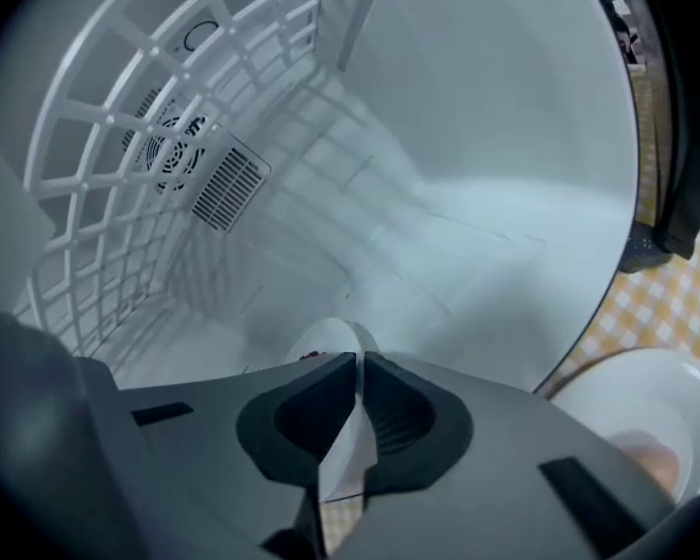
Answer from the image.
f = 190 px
What distance is the surface at column 473, row 207 from the camera at?
about 0.127 m
Report the point-to-point distance between the surface at column 192, row 314 and the surface at column 288, row 256.
about 0.169 m
What's the distance from my viewpoint to the surface at column 489, row 326?
about 0.082 m
Depth reading at the surface at column 219, row 314?
about 0.238 m
